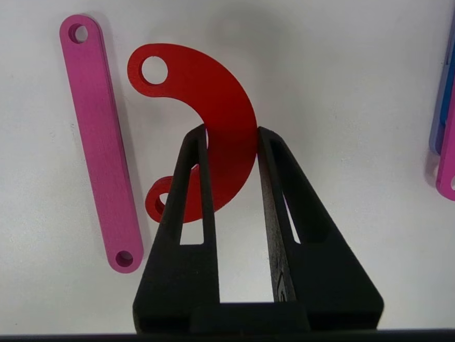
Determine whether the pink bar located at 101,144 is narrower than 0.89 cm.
No
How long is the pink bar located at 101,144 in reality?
About 12.9 cm
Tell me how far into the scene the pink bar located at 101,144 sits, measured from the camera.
About 16.4 cm
